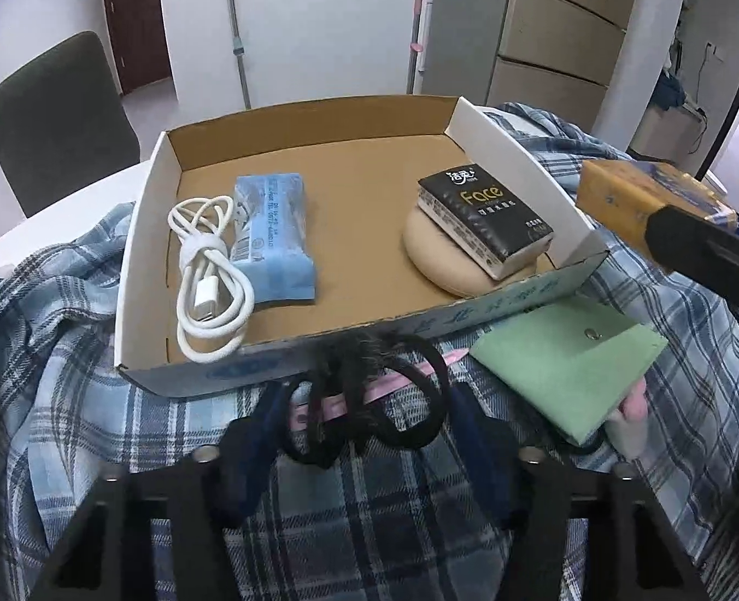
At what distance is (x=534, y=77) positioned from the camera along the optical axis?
2.446ft

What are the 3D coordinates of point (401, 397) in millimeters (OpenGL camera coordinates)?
(14, -42, -141)

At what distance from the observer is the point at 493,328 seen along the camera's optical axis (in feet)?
0.55

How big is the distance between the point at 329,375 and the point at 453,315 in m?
0.06

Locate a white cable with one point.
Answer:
(208, 283)

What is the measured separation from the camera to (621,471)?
6.1 centimetres

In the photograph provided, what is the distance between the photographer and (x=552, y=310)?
0.16 meters

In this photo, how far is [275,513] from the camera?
0.357 feet

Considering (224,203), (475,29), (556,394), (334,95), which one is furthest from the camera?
(334,95)

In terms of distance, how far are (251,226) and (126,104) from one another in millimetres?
3741

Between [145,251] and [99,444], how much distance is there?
9.6 centimetres

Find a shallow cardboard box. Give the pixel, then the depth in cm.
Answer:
[145, 239], 14.2 cm

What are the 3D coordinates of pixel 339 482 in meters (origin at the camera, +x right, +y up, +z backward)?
(-0.012, -0.072, -0.119)

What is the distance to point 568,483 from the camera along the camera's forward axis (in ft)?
0.20

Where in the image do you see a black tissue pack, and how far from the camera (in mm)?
(484, 220), 149 mm

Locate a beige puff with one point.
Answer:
[440,266]

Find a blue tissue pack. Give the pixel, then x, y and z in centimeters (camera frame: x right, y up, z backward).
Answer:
[274,239], at (-4.4, 2.8, -14.8)

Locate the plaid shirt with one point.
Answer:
[41,370]

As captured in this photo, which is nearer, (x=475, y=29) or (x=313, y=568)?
(x=313, y=568)

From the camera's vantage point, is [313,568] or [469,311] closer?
[313,568]

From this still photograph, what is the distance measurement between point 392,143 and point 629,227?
20.7 centimetres

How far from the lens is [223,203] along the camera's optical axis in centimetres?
17.8

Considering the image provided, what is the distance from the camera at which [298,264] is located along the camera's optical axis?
0.15m
